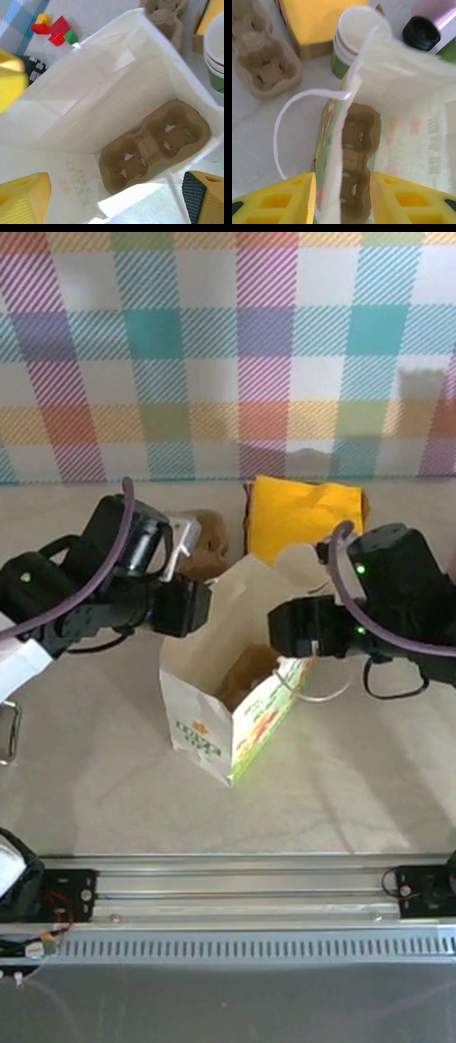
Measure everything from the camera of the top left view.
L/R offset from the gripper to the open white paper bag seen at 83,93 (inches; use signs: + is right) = -1.5
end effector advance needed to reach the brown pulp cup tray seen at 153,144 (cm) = 20.3
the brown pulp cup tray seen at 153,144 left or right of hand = right
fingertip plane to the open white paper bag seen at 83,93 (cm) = 13.4
